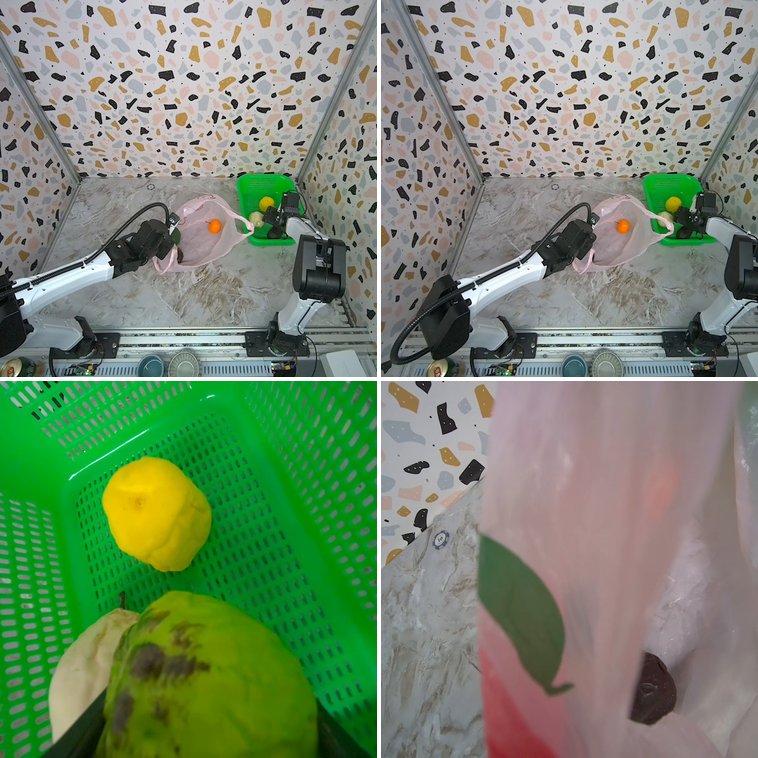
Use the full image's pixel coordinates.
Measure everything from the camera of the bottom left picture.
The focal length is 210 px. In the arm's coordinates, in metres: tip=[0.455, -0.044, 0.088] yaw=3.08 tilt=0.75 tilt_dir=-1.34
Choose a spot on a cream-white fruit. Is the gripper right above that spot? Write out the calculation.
Cream-white fruit: at (81, 667)
Where the gripper would land: (225, 663)
Gap right in the picture ≈ -0.070 m
Gap up in the picture ≈ 0.004 m
Picture right, in the arm's axes = (cos(yaw), sin(yaw)) = (cos(3.08), sin(3.08)) = (-0.998, 0.062)
Picture up, in the arm's axes = (-sin(yaw), cos(yaw)) = (-0.062, -0.998)
Move = gap right * picture right + gap up * picture up = -0.070 * (-0.998, 0.062) + 0.004 * (-0.062, -0.998) = (0.070, -0.008) m
Target = tip + move = (0.455, -0.044) + (0.070, -0.008) = (0.525, -0.052) m
Distance to move = sqrt(0.070^2 + (-0.008)^2) = 0.070 m
Lined up (within 0.02 m)? 0.070 >= 0.02, so no
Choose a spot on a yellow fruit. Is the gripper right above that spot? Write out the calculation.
Yellow fruit: at (157, 515)
Where the gripper would land: (225, 663)
Gap right in the picture ≈ -0.028 m
Gap up in the picture ≈ 0.083 m
Picture right, in the arm's axes = (cos(yaw), sin(yaw)) = (cos(3.08), sin(3.08)) = (-0.998, 0.062)
Picture up, in the arm's axes = (-sin(yaw), cos(yaw)) = (-0.062, -0.998)
Move = gap right * picture right + gap up * picture up = -0.028 * (-0.998, 0.062) + 0.083 * (-0.062, -0.998) = (0.023, -0.085) m
Target = tip + move = (0.455, -0.044) + (0.023, -0.085) = (0.478, -0.129) m
Distance to move = sqrt(0.023^2 + (-0.085)^2) = 0.088 m
Lined up (within 0.02 m)? 0.088 >= 0.02, so no
